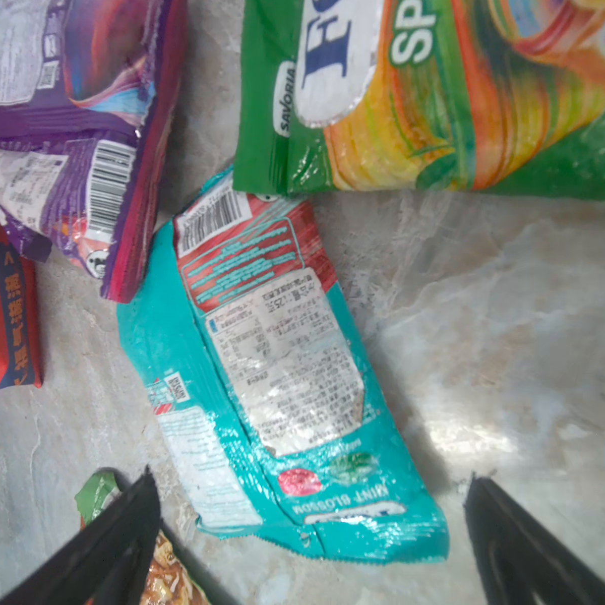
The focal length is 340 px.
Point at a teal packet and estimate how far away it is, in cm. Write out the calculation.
Location: (244, 347)
Edges: (187, 209), (337, 559)
Size in the image = sqrt((337 - 187)^2 + (559 - 209)^2) = 381 px
True size ≈ 15.2 cm
Depth = focal length * true size / size in the image = 340 * 15.2 / 381 = 13.6 cm
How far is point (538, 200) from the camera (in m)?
0.108
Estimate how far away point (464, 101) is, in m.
0.087
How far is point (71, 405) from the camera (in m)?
0.246
